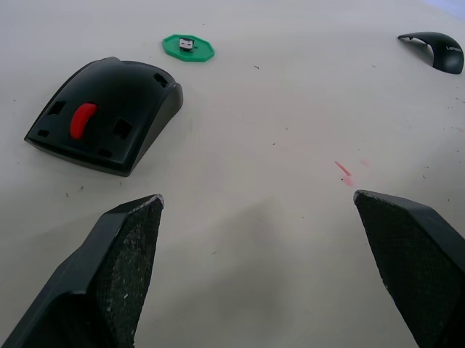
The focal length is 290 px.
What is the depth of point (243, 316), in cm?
11.4
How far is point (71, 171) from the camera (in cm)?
14.5
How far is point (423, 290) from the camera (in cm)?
6.7
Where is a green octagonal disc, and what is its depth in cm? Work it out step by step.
Location: (204, 51)
Edge pixels: (164, 46), (214, 49)
Apparent span = sqrt((214 - 164)^2 + (49 - 46)^2) = 50 px
Physical span: about 4.6 cm
Depth = focal length * physical span / apparent span = 290 * 4.6 / 50 = 26.7 cm
